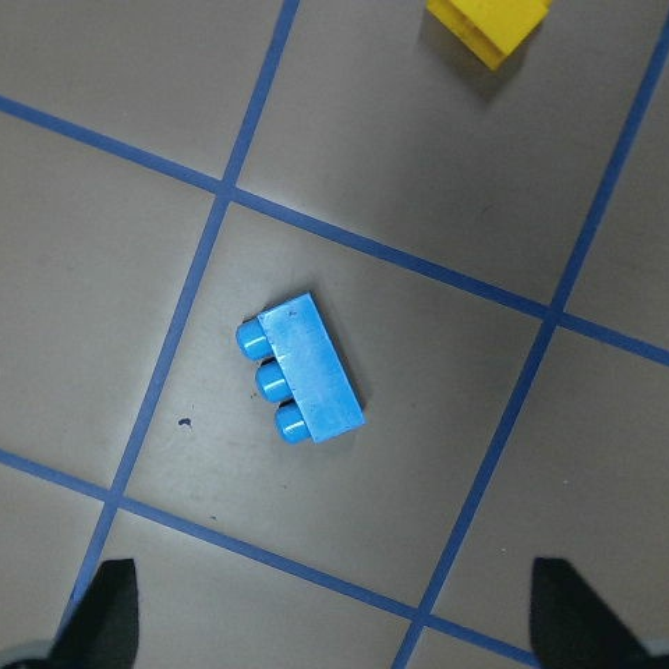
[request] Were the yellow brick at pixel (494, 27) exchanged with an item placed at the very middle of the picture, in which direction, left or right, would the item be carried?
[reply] right
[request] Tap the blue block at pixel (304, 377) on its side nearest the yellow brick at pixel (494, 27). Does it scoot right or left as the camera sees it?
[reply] left
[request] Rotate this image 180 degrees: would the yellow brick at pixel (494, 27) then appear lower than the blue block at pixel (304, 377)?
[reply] yes
